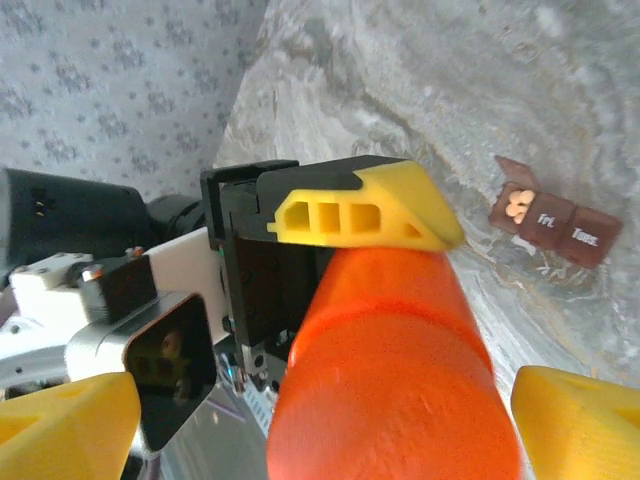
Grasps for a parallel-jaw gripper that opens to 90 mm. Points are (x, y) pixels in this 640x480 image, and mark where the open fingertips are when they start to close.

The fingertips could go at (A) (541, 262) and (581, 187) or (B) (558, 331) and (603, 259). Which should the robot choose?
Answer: A

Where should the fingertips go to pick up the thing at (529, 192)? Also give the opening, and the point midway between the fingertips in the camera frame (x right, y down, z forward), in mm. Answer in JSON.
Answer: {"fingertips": [[526, 267], [576, 173]], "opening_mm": 80, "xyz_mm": [180, -14, 304]}

